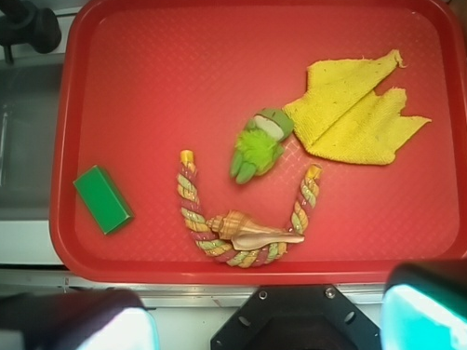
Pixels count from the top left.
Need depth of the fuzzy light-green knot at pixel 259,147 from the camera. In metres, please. 0.263 m from the camera.
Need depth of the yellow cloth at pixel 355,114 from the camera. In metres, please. 0.293 m from the camera.
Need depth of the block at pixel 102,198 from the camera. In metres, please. 0.278 m from the camera.
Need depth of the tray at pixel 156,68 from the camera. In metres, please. 0.305 m from the camera.
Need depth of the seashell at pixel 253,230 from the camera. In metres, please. 0.265 m from the camera.
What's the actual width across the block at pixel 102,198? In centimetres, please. Best guess: 3.4 cm.
